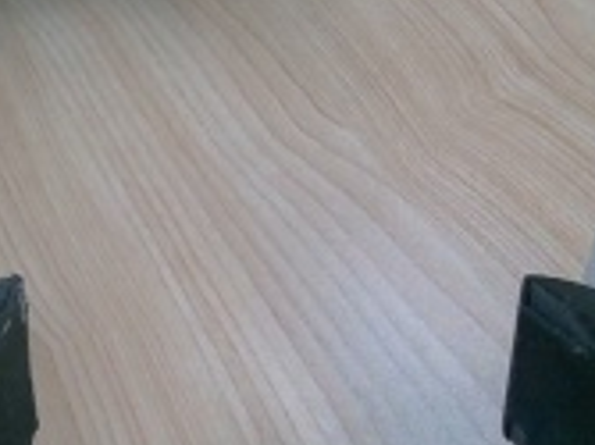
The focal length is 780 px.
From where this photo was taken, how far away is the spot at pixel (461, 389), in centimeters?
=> ~20.3 cm
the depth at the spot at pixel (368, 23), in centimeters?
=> ~30.7 cm
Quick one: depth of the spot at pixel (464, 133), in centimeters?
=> ~26.2 cm
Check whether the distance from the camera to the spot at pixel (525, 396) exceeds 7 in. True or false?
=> false
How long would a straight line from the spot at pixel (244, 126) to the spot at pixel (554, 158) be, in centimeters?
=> ~10.2 cm
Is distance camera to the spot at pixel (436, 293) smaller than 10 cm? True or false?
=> false
